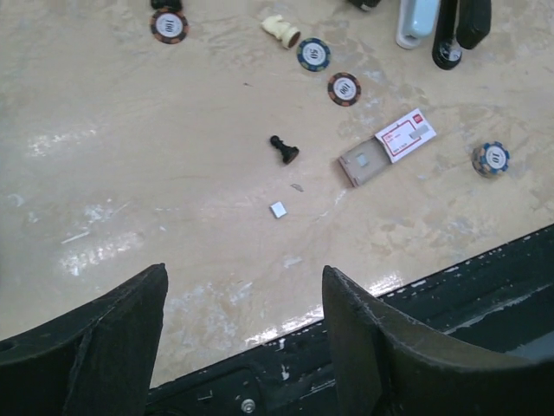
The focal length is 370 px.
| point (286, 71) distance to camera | 417mm |
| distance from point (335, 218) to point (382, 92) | 162mm |
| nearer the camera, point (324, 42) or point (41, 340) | point (41, 340) |
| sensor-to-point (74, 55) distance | 368mm |
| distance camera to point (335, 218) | 409mm |
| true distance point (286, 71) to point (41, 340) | 391mm |
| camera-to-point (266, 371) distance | 370mm |
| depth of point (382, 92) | 441mm |
